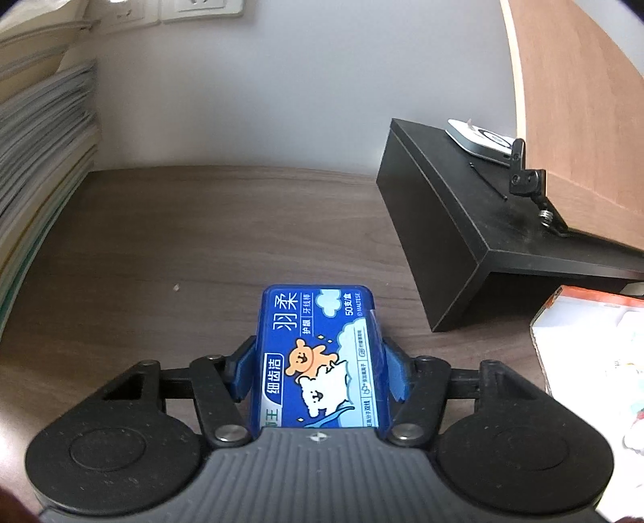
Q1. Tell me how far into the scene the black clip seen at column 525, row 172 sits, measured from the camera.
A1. 156 mm.

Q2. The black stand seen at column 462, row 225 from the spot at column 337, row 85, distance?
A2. approx 203 mm

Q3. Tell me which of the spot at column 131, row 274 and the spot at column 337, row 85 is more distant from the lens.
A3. The spot at column 337, row 85 lies farther out.

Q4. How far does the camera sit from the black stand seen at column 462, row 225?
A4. It's about 158 mm away.

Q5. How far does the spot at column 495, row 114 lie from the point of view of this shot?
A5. The depth is 275 mm.

